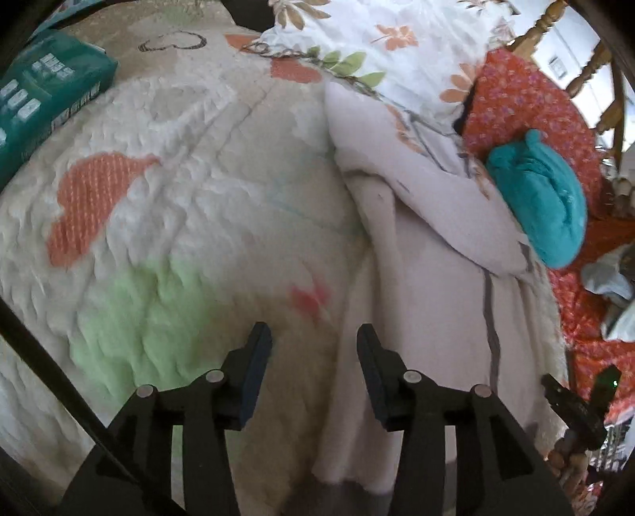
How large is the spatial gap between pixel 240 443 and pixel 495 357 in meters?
0.24

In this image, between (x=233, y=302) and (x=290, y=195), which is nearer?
(x=233, y=302)

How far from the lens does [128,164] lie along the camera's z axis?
4.78 inches

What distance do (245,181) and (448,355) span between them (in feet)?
0.67

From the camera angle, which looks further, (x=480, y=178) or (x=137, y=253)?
(x=480, y=178)

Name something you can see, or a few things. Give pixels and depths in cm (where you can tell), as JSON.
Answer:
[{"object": "floral pillow", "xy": [377, 43]}, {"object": "green packet", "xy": [43, 103]}, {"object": "red flowered sheet", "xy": [528, 106]}, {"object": "folded teal garment", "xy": [539, 198]}, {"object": "quilted bedspread", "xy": [178, 206], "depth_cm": 12.9}, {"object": "pale mauve garment", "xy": [429, 286], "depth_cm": 18.2}]

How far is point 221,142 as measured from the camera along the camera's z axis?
168 mm

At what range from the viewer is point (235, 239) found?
0.455ft

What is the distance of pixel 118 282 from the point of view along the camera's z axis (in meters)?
0.09

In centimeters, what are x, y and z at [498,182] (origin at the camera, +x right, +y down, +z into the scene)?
(42.8, -19.3, 42.2)

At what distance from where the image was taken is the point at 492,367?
178 mm

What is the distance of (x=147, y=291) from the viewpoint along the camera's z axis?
0.329ft

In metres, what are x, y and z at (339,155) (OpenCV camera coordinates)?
(0.023, -0.098, 0.200)

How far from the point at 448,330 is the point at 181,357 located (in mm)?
187

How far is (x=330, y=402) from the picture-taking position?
118mm

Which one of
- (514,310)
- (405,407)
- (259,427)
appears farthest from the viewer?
(514,310)

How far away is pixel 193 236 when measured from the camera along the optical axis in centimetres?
12.6

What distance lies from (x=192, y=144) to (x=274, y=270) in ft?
0.39
